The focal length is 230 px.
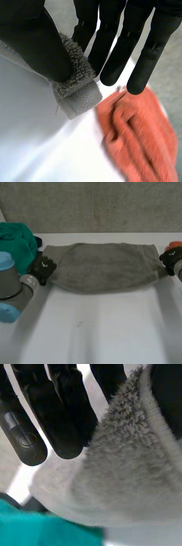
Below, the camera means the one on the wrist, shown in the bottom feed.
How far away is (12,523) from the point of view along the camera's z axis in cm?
23.7

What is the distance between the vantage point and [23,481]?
0.519 meters

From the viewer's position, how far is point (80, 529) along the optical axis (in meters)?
0.229

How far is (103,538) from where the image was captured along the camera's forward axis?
0.709ft

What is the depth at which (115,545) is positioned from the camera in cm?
20.2
